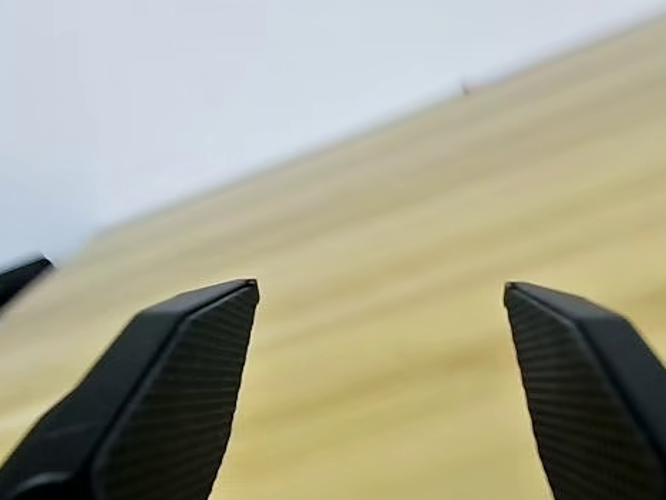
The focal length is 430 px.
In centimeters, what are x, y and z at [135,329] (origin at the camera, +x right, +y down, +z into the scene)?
(-3.1, 1.3, 7.2)

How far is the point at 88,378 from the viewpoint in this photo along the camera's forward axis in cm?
6.3

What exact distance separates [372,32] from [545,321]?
60.0cm

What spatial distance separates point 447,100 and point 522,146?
0.766ft

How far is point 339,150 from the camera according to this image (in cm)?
67.7

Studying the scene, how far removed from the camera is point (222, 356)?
85mm

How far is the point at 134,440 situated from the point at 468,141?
1.701ft

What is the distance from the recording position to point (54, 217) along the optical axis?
2.472 ft

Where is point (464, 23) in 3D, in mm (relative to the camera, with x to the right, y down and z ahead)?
(181, -310, 578)

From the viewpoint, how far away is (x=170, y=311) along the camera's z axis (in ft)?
0.247

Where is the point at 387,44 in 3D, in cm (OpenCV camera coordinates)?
(7.7, -28.7, 59.7)

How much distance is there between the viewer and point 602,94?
0.472 m

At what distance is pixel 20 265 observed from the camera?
76.8 cm

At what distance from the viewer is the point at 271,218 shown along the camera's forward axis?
557mm

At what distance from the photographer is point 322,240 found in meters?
0.452
